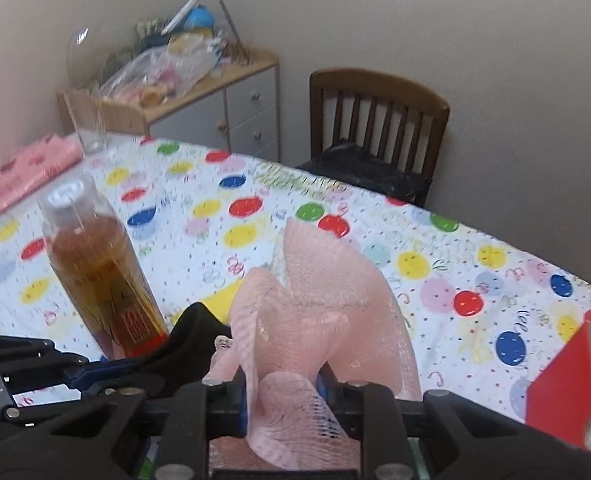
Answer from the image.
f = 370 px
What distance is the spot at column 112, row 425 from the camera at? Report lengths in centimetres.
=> 6.5 centimetres
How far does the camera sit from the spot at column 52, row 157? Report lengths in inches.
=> 25.0 inches
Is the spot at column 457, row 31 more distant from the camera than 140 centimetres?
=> no
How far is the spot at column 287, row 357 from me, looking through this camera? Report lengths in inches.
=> 4.7 inches
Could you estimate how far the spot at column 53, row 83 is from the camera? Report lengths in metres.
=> 0.767 metres
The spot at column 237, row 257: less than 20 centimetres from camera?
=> no
